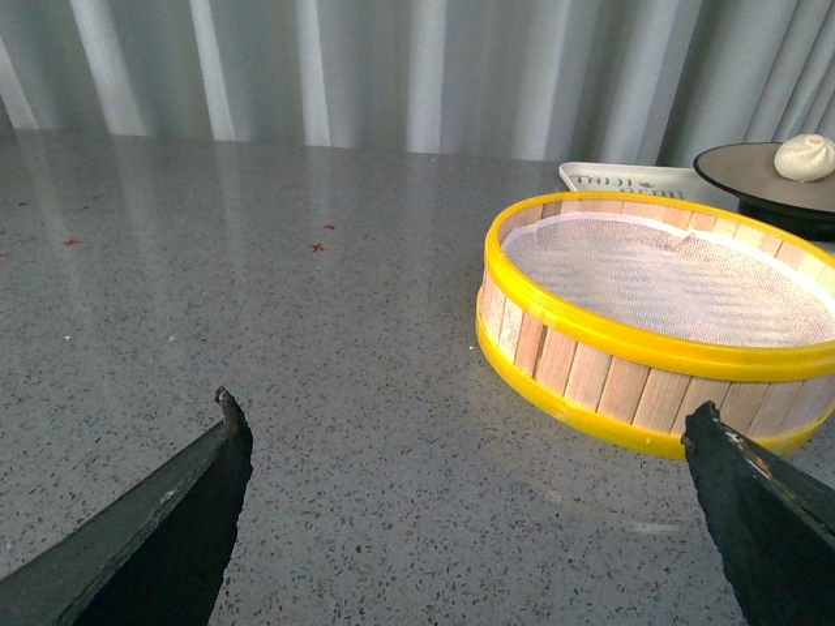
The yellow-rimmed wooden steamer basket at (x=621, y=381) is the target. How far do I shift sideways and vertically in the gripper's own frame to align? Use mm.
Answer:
Move 91 mm to the right and 87 mm down.
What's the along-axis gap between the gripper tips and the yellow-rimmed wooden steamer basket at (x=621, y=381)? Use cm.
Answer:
13 cm.
